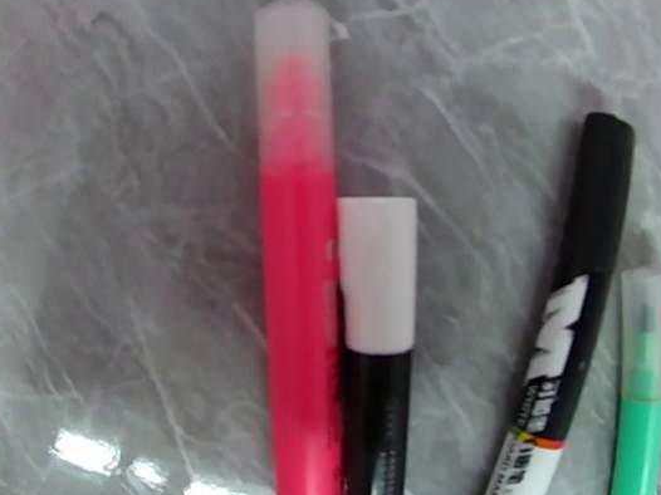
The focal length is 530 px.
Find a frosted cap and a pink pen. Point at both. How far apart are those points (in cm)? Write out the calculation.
Frosted cap: at (290, 57), depth ≈ 10.2 cm
Pink pen: at (300, 331), depth ≈ 10.6 cm
Offset in the image plane ≈ 5.7 cm
Depth offset = 10.6 - 10.2 = 0.4 cm
Distance = √(offset in the image plane² + depth offset²) = √(5.7² + 0.4²) = 5.7 cm
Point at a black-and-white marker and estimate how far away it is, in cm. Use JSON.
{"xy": [562, 357], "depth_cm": 11.2}
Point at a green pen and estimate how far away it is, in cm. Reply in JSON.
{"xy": [636, 470], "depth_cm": 12.4}
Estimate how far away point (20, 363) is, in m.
0.12
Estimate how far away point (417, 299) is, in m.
0.12
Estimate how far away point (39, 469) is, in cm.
12.1
